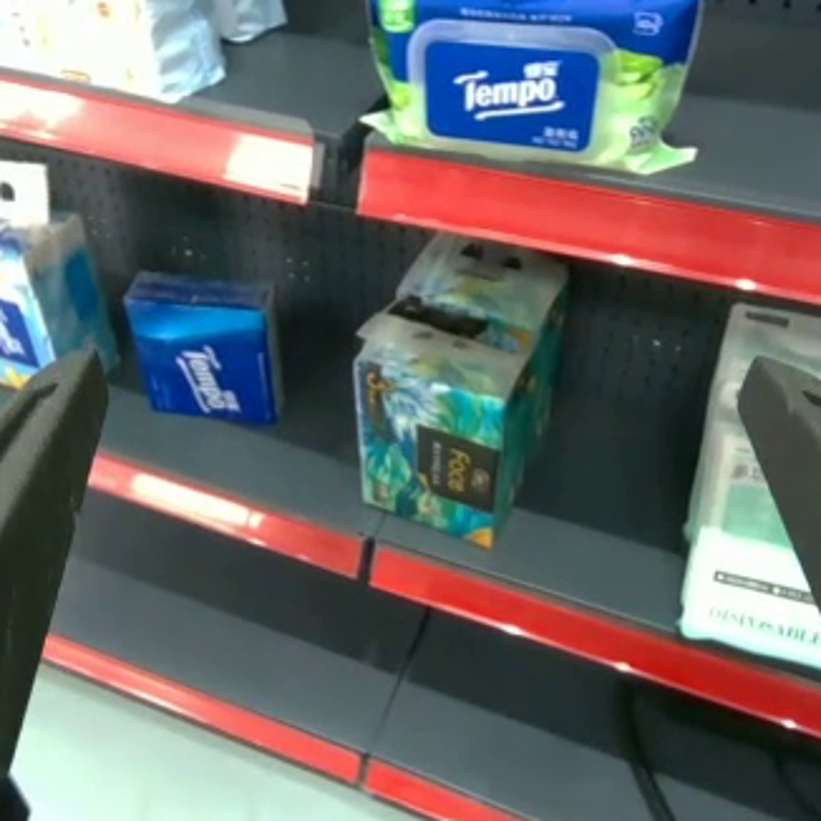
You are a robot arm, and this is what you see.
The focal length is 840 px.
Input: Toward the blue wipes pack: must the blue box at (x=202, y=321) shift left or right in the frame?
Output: Right.
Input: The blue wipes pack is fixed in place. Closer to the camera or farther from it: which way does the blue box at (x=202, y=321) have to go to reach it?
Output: Closer.
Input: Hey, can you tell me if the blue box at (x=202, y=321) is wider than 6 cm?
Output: Yes.
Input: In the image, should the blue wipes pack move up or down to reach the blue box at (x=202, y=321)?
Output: Down.
